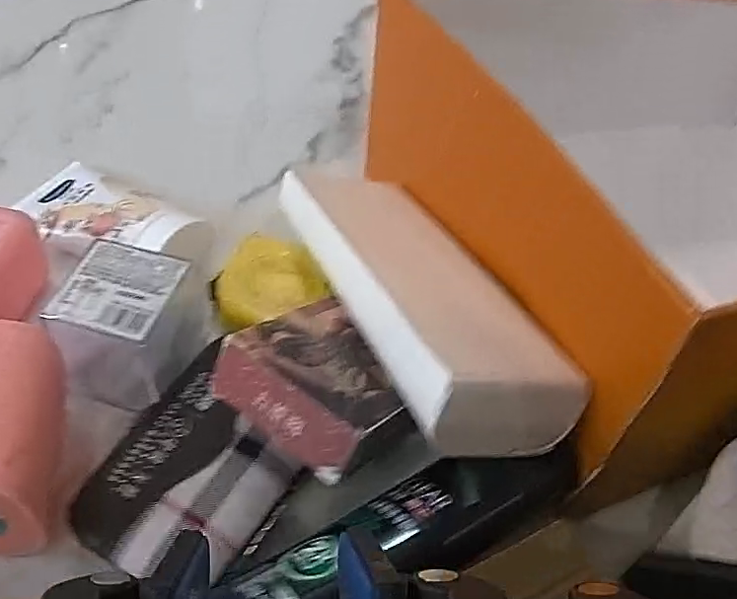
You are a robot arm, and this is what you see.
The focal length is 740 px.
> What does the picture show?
A cluttered group of items, including pink objects, a yellow item, dark packages and a beige box, lies next to an orange box on a white marbled surface, with gripper parts at the bottom edge.
> How far does the spot at [310, 395] lie from the point of view of this shot? Answer in cm. Return JSON.
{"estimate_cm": 23.5}
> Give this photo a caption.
Assorted packages piled beside an open orange box on a marbled surface.
> Depth of the beige flat box at [428, 316] from the viewer? Answer in cm. Return JSON.
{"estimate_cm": 24.1}
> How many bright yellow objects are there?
Just one.
> From where this photo was taken, how far away is the black packet at [162, 464]? Answer in cm. Return JSON.
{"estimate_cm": 24.8}
